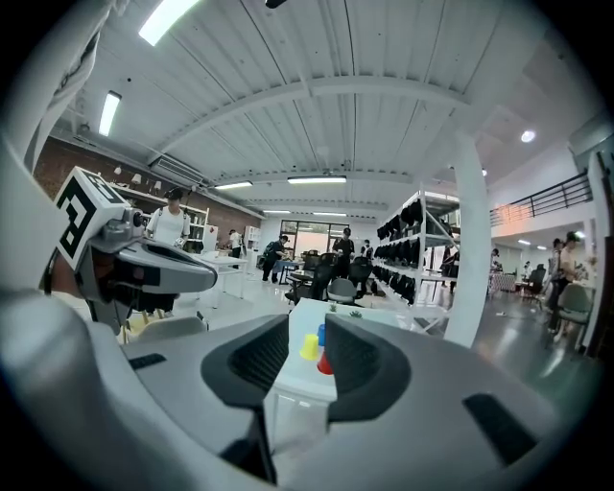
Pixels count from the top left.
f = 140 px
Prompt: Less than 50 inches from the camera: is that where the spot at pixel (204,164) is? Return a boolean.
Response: false

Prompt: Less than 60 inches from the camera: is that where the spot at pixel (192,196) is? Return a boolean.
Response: false

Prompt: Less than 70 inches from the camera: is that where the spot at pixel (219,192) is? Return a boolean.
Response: false

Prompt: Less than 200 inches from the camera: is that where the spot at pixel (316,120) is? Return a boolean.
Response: true

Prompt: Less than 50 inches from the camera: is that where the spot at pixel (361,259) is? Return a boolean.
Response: false

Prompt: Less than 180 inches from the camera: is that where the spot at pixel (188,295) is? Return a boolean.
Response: true

